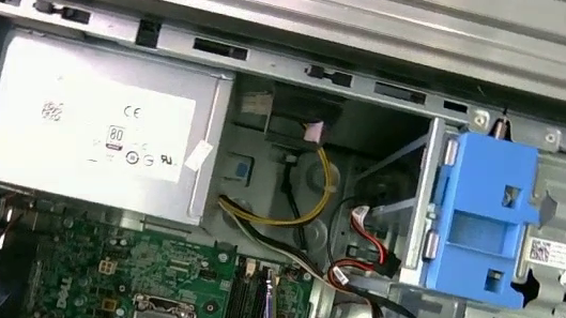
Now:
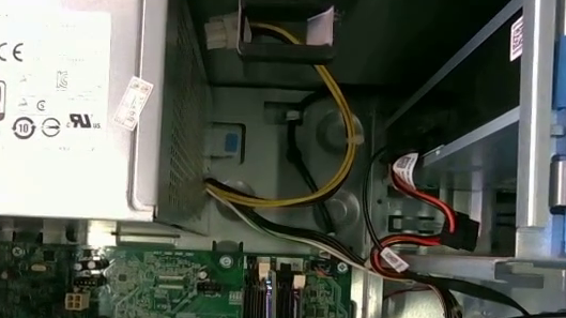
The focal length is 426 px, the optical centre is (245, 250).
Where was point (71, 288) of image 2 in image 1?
[103, 257]
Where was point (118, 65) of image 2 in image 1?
[194, 133]
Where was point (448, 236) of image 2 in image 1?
[378, 265]
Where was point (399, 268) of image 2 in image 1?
[343, 281]
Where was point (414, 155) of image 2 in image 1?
[366, 208]
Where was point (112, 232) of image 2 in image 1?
[141, 221]
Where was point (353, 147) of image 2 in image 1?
[328, 193]
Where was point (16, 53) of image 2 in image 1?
[135, 113]
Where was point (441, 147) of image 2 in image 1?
[383, 206]
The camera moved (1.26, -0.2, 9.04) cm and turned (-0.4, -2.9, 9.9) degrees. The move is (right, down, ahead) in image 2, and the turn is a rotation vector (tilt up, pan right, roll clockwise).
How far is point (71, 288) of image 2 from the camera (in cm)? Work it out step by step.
Match in image 1: (103, 257)
Lens distortion: small
Corrected for the turn = (103, 257) rotated by (0.4, 2.9, -9.9) degrees = (130, 276)
Shift in x = 130 - 71 = 59 px
Pixels from centre = 130 - 245 = -115 px
Depth = (focal length * move right - pixels from centre * move ahead) / shift = (426 * 1.26 - (-115) * 9.04) / 59 = (536.76 - (-1039.6)) / 59 = 1576.36 / 59 = 26.7 cm
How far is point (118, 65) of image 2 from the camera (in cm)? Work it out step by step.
Match in image 1: (194, 133)
Lens distortion: small
Corrected for the turn = (194, 133) rotated by (0.4, 2.9, -9.9) degrees = (196, 139)
Shift in x = 196 - 118 = 78 px
Pixels from centre = 196 - 245 = -49 px
Depth = (focal length * move right - pixels from centre * move ahead) / shift = (426 * 1.26 - (-49) * 9.04) / 78 = (536.76 - (-442.96)) / 78 = 979.72 / 78 = 12.6 cm
